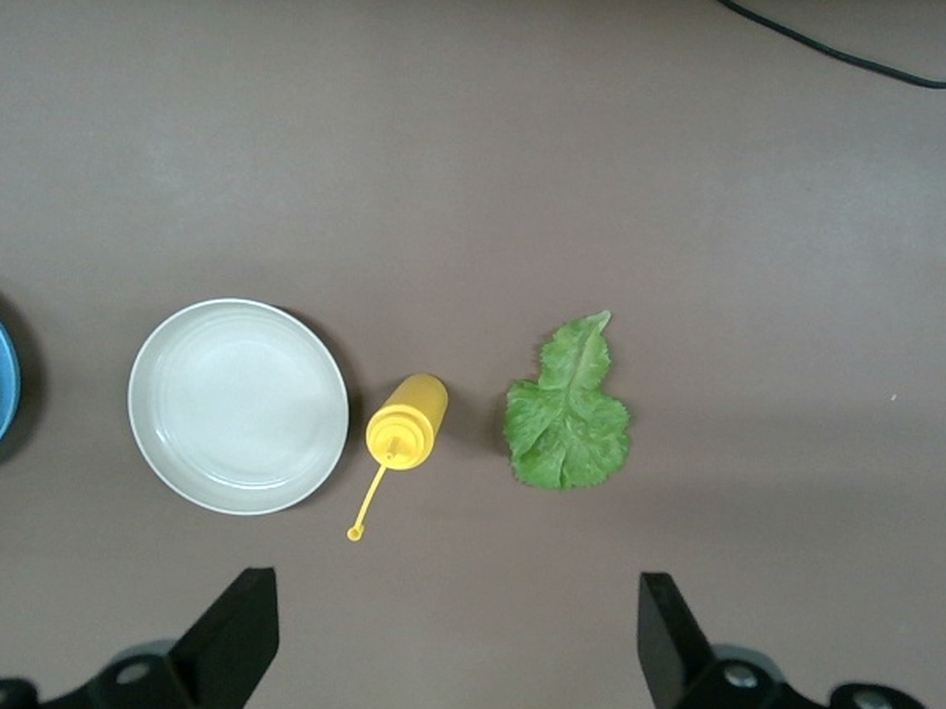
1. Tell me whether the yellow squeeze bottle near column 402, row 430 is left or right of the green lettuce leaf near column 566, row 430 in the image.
left
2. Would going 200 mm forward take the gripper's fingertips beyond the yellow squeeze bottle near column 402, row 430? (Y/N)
N
